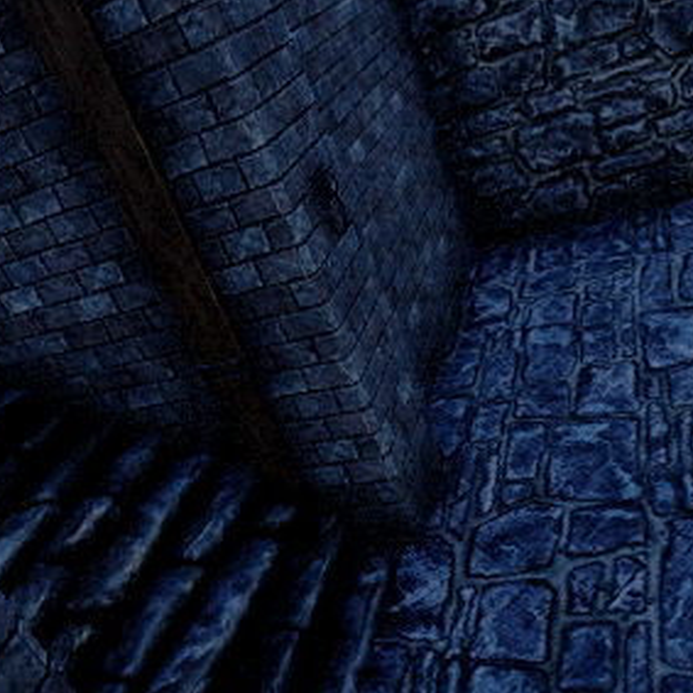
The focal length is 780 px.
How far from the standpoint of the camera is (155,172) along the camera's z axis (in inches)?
171

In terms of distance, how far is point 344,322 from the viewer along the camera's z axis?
4.75 metres

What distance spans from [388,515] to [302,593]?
84cm

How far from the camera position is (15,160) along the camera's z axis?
4.86 meters

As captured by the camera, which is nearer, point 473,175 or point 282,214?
point 282,214

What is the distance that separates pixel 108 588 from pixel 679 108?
284 inches

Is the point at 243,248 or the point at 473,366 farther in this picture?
the point at 473,366

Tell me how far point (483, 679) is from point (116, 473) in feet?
9.12

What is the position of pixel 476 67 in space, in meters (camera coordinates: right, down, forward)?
(1.31, -2.90, 8.66)

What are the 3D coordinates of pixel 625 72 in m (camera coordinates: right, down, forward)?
(2.74, -2.70, 8.35)

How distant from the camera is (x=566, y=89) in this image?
8553mm

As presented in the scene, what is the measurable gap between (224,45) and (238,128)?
403 mm

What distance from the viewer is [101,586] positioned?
4.53 meters

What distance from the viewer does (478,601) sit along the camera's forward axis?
15.4 ft

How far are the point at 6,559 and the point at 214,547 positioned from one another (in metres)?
1.29

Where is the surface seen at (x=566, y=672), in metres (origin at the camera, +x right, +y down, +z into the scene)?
(1.13, 1.71, 4.07)

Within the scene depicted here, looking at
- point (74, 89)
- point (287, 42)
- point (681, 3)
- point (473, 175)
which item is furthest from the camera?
point (473, 175)

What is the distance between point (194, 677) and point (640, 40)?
726 cm

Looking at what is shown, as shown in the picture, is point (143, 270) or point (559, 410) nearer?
point (143, 270)

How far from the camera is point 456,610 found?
4.69 meters

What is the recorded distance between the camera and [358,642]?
4.53 metres

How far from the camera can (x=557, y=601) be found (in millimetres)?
4514

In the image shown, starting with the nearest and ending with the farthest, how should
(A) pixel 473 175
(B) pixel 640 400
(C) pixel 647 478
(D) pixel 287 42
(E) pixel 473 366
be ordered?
(D) pixel 287 42 < (C) pixel 647 478 < (B) pixel 640 400 < (E) pixel 473 366 < (A) pixel 473 175
